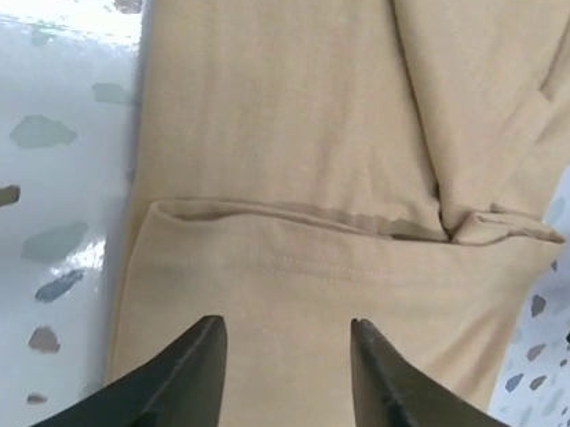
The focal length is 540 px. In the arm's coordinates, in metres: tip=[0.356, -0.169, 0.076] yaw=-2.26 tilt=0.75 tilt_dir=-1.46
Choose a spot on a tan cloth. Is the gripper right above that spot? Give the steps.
Tan cloth: at (376, 75)
Going straight down, the gripper lands at: (195, 255)
Error right in the picture: about 0.084 m
Error up in the picture: about 0.063 m
Picture right, in the arm's axes = (cos(yaw), sin(yaw)) = (cos(-2.26), sin(-2.26)) = (-0.636, -0.772)
Picture up, in the arm's axes = (-sin(yaw), cos(yaw)) = (0.772, -0.636)
Move = error right * picture right + error up * picture up = 0.084 * (-0.636, -0.772) + 0.063 * (0.772, -0.636) = (-0.005, -0.105) m
New position = tip + move = (0.356, -0.169) + (-0.005, -0.105) = (0.351, -0.274) m
Length of the move = sqrt((-0.005)^2 + (-0.105)^2) = 0.105 m
Lined up (within 0.02 m)? 0.105 >= 0.02, so no
